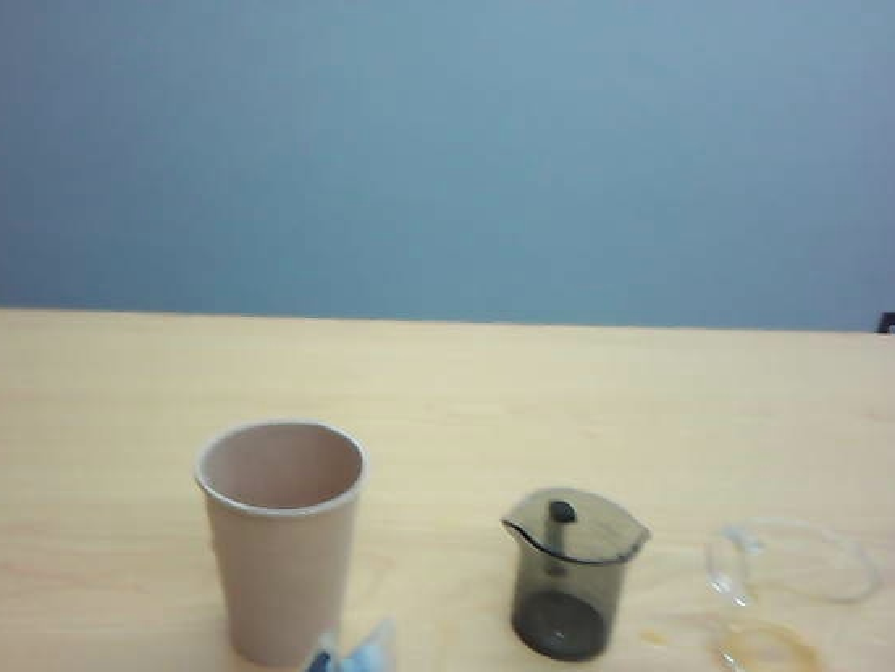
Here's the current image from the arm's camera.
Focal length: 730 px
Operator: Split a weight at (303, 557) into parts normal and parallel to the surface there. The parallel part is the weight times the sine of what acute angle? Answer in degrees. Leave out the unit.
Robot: 82
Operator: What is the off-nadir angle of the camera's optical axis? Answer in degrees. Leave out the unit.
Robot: 69
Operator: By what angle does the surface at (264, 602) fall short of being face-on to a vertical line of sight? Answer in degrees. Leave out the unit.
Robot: 83
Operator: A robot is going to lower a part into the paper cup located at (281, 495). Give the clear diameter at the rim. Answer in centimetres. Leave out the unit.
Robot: 7.0
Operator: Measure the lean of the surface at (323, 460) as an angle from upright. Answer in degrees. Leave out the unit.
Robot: 8
